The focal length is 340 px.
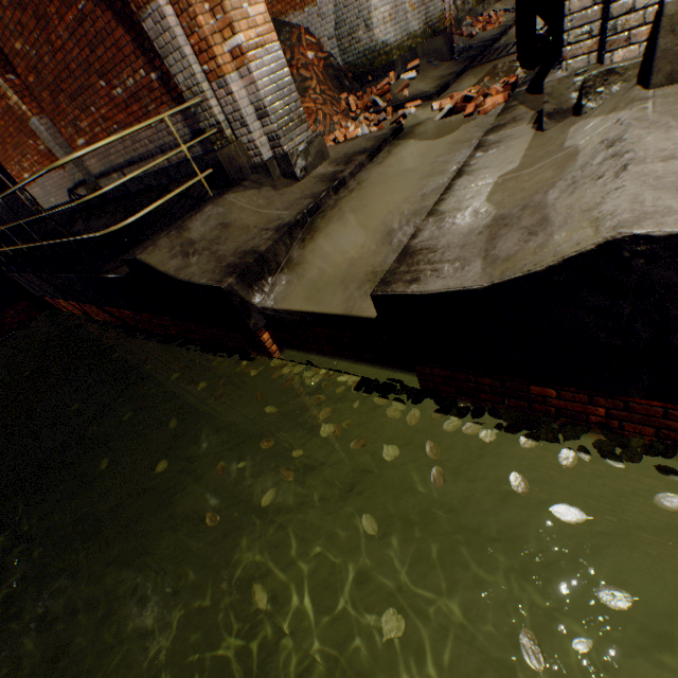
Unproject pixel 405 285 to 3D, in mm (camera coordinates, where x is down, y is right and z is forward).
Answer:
(-343, 425, 2176)

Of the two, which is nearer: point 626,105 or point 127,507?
point 626,105

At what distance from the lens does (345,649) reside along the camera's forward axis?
490 cm

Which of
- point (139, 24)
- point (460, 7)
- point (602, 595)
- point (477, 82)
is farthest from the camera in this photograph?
point (460, 7)

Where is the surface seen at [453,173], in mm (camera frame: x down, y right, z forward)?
(-1759, 1219, 3596)

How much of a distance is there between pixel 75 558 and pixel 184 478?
3.03 m

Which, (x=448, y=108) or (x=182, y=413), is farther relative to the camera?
(x=182, y=413)

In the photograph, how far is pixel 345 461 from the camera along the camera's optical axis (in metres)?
5.61

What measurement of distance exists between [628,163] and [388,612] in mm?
2678

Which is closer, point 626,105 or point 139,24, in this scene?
point 626,105

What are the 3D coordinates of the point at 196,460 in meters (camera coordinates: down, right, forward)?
(2.94, -3.45, 8.22)

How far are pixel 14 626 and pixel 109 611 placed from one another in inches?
92.9

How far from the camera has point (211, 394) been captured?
6969 millimetres

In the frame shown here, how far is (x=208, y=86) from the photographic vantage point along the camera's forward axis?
4.39 meters

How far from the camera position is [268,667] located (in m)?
5.18

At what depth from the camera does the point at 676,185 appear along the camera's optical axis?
1.41 meters

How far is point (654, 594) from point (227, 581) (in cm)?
631

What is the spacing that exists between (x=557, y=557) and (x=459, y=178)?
4443mm

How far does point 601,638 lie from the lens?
3.82 metres

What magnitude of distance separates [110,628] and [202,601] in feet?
7.06

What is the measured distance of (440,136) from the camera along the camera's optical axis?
473cm

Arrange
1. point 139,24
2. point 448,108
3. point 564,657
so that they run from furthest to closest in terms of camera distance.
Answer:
point 448,108 > point 139,24 > point 564,657

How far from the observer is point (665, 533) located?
2.66 m
